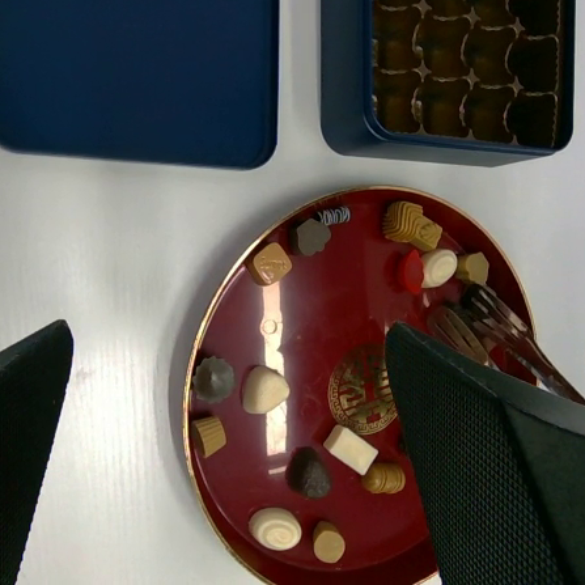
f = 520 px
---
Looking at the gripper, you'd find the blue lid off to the left in this shot.
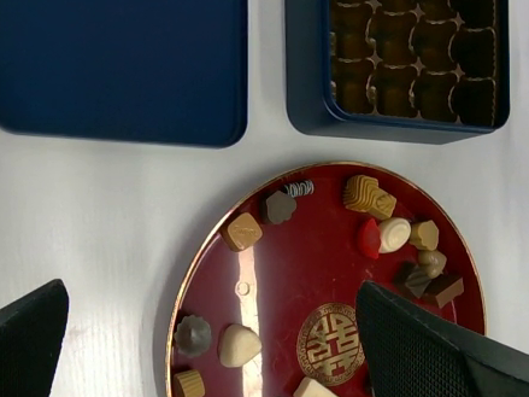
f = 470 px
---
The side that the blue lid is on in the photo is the left.
